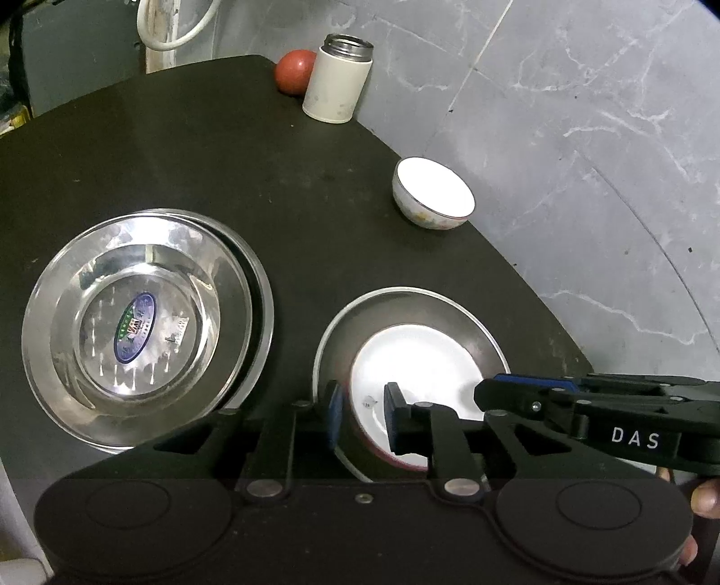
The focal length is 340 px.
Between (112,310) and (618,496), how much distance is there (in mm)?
258

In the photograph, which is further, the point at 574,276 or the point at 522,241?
the point at 522,241

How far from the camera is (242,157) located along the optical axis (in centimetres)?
29.6

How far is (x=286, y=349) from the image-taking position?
0.720 ft

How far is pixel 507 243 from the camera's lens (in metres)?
0.34

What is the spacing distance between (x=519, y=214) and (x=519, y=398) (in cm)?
22.8

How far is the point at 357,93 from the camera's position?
0.35m

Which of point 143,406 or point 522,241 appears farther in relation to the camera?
point 522,241

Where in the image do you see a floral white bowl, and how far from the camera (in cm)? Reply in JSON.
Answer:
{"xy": [434, 194], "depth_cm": 30.2}

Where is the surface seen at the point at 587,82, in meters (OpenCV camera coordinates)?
(0.191, -0.196, 0.191)

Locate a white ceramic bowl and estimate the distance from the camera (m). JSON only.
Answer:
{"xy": [419, 374], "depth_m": 0.185}

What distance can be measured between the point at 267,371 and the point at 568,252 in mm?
297

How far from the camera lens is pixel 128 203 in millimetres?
231

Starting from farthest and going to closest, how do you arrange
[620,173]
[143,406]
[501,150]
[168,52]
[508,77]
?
[168,52] → [501,150] → [508,77] → [620,173] → [143,406]

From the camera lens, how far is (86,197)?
217mm

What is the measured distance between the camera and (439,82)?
29.3 cm

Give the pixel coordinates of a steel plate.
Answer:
[459, 315]

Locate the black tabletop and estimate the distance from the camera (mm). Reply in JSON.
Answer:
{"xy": [180, 158], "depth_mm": 272}

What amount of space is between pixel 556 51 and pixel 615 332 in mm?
284

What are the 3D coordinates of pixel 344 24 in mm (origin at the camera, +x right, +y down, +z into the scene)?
(-27, -371, 319)

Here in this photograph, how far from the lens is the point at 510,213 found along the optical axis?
32.1cm
